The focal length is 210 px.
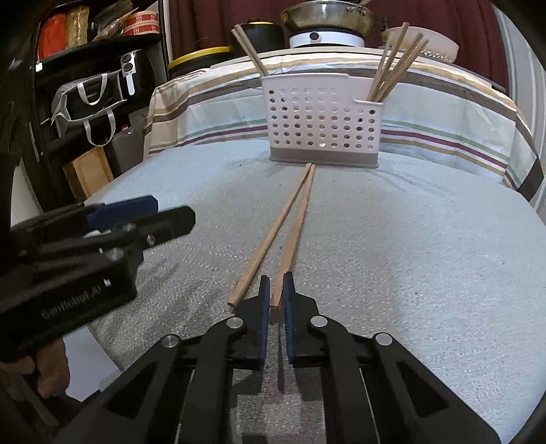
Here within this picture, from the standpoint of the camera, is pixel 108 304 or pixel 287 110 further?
pixel 287 110

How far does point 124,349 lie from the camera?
107 millimetres

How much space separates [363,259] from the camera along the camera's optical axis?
15.8 centimetres

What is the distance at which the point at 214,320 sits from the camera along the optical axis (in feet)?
0.425

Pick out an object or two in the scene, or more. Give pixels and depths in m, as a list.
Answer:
- tabletop (426, 255): 0.149 m

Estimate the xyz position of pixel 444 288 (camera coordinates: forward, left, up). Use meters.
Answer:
(0.120, -0.133, -0.046)

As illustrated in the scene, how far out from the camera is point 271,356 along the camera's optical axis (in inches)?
4.27

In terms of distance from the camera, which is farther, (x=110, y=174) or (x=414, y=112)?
(x=110, y=174)

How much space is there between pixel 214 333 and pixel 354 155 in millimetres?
311

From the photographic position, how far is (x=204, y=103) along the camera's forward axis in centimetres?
54.9

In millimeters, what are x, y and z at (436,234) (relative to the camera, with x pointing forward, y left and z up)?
(167, -163, -4)

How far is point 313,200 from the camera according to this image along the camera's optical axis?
0.233 metres

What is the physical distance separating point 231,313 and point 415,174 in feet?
1.062

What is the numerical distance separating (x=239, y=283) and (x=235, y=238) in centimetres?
5.4

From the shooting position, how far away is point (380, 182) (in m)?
0.256

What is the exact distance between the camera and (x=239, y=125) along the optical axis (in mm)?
557

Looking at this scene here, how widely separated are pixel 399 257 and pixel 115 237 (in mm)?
192

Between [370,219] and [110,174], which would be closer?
[370,219]
